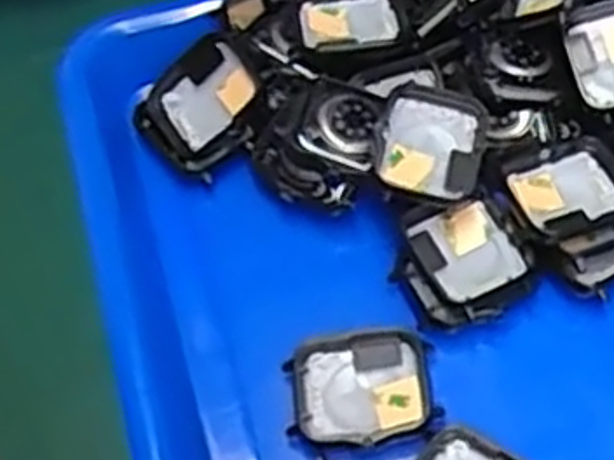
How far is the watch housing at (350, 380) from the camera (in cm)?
35.2
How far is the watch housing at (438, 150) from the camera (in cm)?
38.6
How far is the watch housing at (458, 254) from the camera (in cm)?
37.3
